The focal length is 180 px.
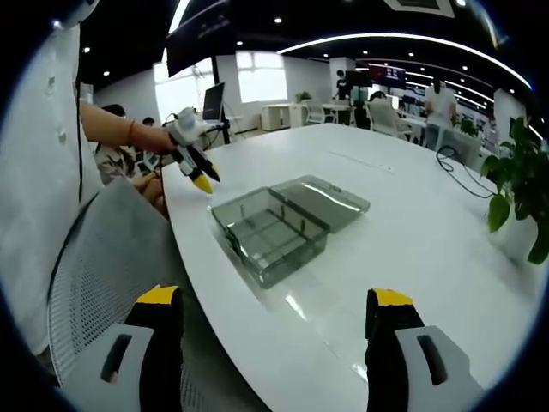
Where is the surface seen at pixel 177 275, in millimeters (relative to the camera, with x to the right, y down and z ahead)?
(-162, 109, 255)

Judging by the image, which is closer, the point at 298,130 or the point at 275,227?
the point at 275,227

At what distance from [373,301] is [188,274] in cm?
25.2

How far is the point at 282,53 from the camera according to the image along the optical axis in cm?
412.9

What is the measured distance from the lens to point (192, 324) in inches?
7.05

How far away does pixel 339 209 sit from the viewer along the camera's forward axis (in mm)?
307

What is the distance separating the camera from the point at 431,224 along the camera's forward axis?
0.886 ft

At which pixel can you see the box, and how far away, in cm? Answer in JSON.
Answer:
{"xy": [270, 233], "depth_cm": 30.6}

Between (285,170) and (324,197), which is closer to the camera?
(324,197)

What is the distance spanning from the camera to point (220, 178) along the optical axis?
0.48 meters

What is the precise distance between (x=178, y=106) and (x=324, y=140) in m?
4.59

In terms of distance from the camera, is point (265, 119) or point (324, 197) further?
point (265, 119)

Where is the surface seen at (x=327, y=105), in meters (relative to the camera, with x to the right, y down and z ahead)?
(1.104, -2.221, 3.281)

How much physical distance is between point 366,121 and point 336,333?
401.4 cm

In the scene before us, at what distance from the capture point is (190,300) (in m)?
0.22

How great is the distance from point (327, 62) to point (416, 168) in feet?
22.79

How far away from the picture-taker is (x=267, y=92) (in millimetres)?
4597

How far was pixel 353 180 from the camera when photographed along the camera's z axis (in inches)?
17.31

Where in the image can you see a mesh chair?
(112, 249)
